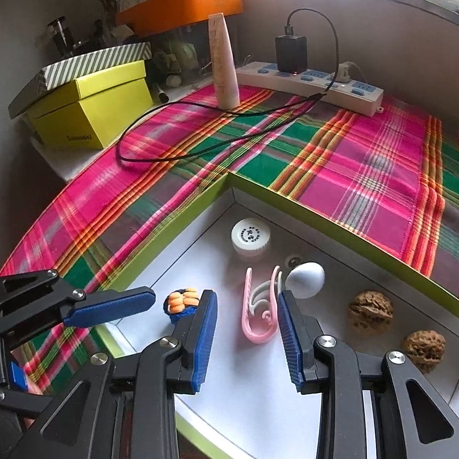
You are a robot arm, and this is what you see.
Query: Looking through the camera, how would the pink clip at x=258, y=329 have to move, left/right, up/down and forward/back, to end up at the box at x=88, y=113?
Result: left 23.8 cm, up 23.9 cm, forward 11.6 cm
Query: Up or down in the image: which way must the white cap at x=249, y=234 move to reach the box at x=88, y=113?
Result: up
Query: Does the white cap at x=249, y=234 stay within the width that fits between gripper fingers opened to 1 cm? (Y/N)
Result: N
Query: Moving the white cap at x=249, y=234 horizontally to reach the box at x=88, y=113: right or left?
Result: left
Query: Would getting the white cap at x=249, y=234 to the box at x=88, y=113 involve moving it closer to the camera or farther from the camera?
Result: farther
